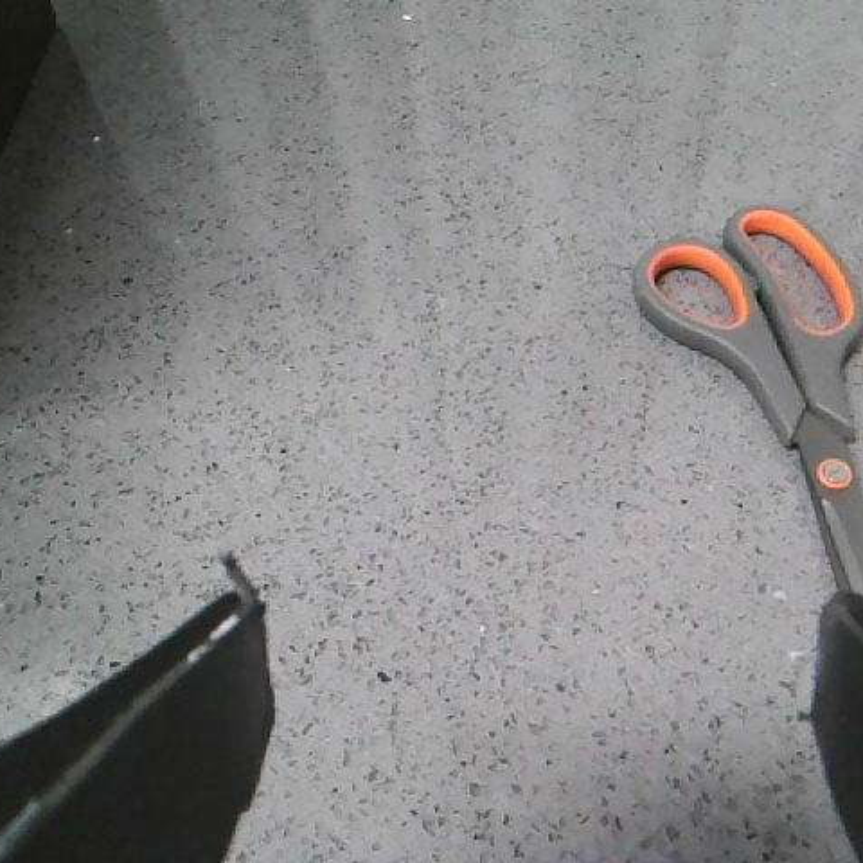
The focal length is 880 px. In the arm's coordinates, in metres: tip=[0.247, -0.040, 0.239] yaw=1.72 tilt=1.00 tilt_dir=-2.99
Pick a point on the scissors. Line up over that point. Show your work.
Scissors: pixel (790, 360)
Spot straight below the gripper: (568, 852)
Offset right in the image ≈ 0.082 m
Offset up in the image ≈ 0.149 m
Image right, in the arm's axes = (cos(yaw), sin(yaw)) = (cos(1.72), sin(1.72)) = (-0.149, 0.989)
Image up, in the arm's axes = (-sin(yaw), cos(yaw)) = (-0.989, -0.149)
Move = offset right × image right + offset up × image up = 0.082 × (-0.149, 0.989) + 0.149 × (-0.989, -0.149) = (-0.160, 0.059) m
Target = tip + move = (0.247, -0.040) + (-0.160, 0.059) = (0.087, 0.019) m
Length of the move = √((-0.160)² + 0.059²) = 0.171 m
Lined up already (within 0.02 m)? 0.171 ≥ 0.02, so no
